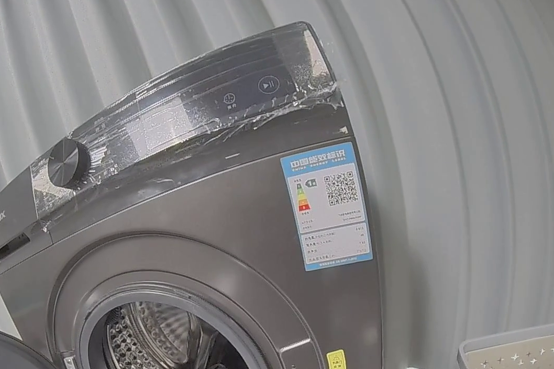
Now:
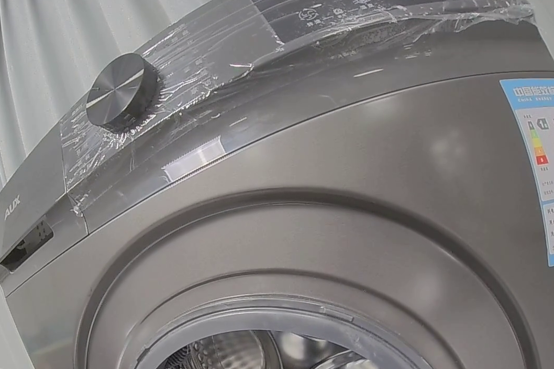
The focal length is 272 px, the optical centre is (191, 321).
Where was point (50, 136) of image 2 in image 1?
[24, 175]
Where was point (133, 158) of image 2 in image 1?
[76, 204]
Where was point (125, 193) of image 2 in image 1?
[74, 223]
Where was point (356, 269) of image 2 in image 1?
[192, 271]
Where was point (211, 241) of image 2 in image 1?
[120, 252]
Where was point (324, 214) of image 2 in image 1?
[173, 242]
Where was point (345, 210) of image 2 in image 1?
[183, 241]
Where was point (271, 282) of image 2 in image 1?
[152, 276]
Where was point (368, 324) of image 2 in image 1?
[200, 300]
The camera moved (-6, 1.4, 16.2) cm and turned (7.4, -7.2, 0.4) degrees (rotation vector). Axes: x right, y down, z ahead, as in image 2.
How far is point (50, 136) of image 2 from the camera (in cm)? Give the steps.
Same point in image 1: (24, 175)
Lens distortion: too large to triangulate
Estimated depth ≈ 21.3 cm
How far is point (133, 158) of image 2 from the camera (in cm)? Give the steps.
Same point in image 1: (76, 204)
Lens distortion: too large to triangulate
Estimated depth ≈ 17.4 cm
